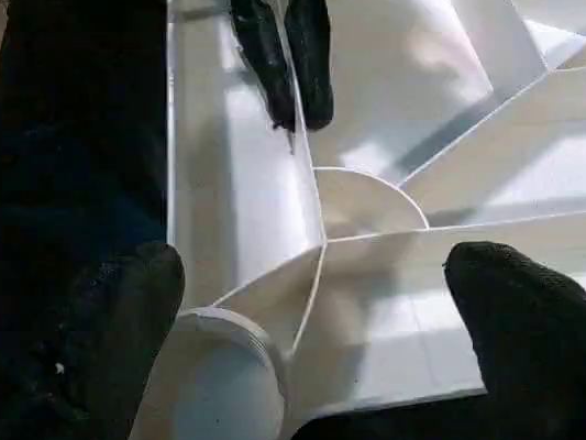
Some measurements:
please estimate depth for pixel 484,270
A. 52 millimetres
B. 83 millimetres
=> B.
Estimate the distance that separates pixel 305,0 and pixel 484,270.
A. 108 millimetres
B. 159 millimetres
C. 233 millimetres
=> B.
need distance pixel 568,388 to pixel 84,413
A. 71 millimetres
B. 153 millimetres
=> A.
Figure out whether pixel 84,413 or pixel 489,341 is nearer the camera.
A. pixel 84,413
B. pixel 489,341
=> A.
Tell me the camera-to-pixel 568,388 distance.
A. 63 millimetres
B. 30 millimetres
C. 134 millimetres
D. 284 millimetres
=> A.
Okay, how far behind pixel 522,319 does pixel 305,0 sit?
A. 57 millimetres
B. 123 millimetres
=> B.
